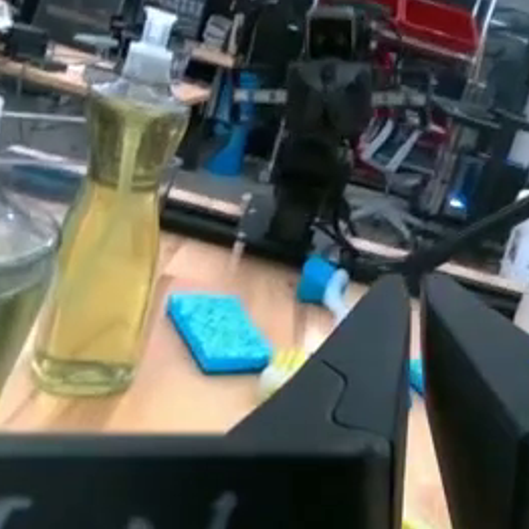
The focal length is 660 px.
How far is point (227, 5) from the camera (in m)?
4.701
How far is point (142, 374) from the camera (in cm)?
46.3
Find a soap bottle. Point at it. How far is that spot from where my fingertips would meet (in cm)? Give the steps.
Where the fingertips would meet: pixel (419, 310), depth ≈ 11.0 cm
Soap bottle: pixel (95, 324), depth ≈ 40.6 cm
Forward = object depth - fingertip depth = 40.6 - 11.0 = 29.6 cm
Right of the fingertips ≈ -17.4 cm
Down from the fingertips ≈ 6.1 cm
Total distance = sqrt(forward^2 + right^2 + down^2) = sqrt(29.6^2 + (-17.4)^2 + 6.1^2) = 34.9 cm
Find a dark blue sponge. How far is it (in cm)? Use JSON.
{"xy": [221, 334], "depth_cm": 52.5}
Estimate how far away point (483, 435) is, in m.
0.073
